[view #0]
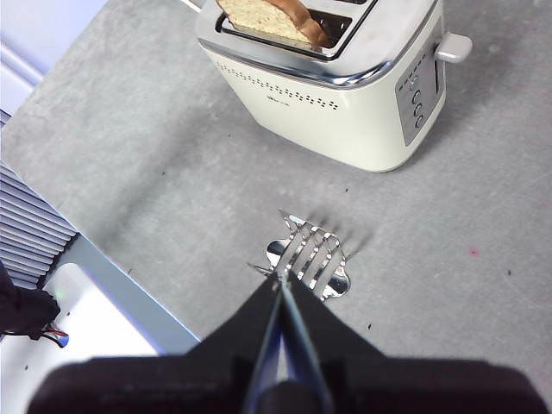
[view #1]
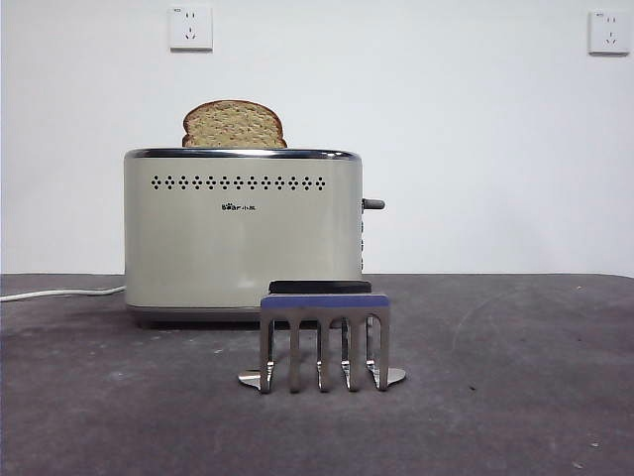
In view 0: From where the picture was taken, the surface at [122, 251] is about 0.574 meters away.
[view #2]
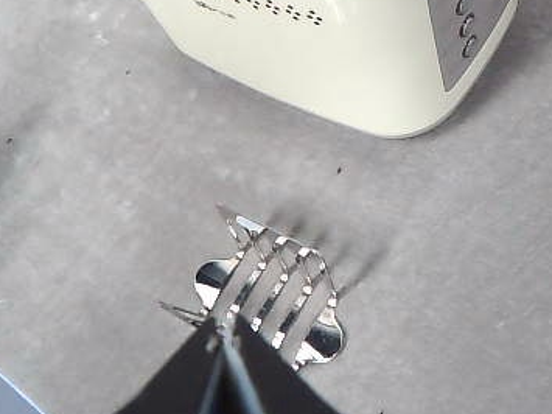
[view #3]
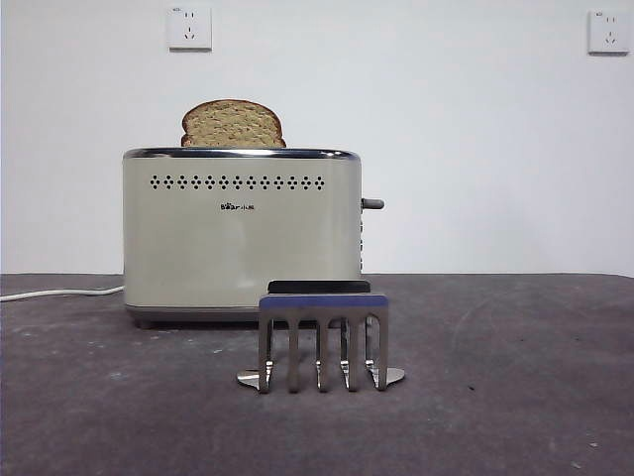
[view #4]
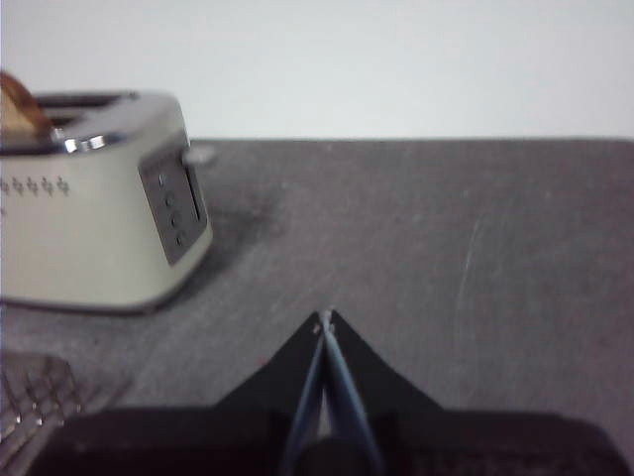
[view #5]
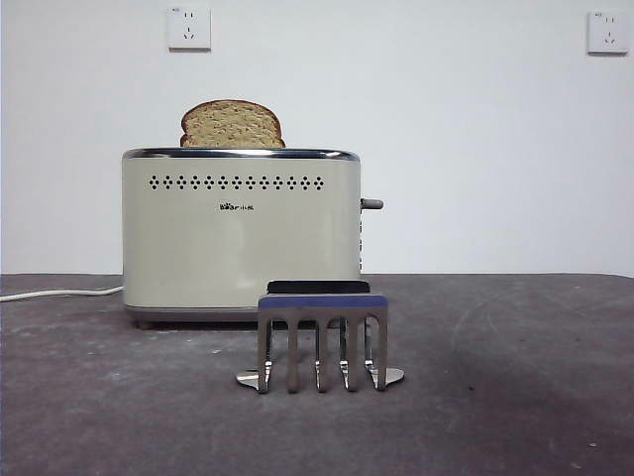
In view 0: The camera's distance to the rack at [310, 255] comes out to 0.465 meters.
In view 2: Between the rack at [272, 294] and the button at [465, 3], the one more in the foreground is the button.
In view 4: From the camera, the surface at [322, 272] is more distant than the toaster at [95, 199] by 0.118 meters.
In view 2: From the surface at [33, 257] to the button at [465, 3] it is 0.360 meters.
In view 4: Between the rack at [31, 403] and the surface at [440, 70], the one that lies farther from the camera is the surface at [440, 70].
